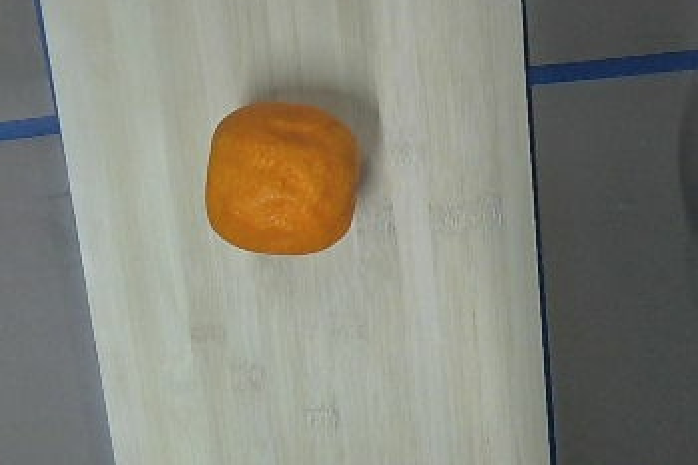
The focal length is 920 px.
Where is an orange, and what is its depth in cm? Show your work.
Pixel: (284, 168)
Opposite edges: (274, 254), (291, 104)
Apparent span = √((291 − 274)² + (254 − 104)²) = 151 px
True span ≈ 7.2 cm
Distance = focal length × true span / apparent span = 920 × 7.2 / 151 = 43.9 cm
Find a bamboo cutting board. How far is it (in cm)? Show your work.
Pixel: (349, 382)
Opposite edges: (78, 234), (531, 195)
Apparent span = √((531 − 78)² + (234 − 195)²) = 455 px
True span ≈ 23.9 cm
Distance = focal length × true span / apparent span = 920 × 23.9 / 455 = 48.3 cm
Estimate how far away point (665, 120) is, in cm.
47.8
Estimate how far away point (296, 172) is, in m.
0.42
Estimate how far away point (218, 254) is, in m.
0.49
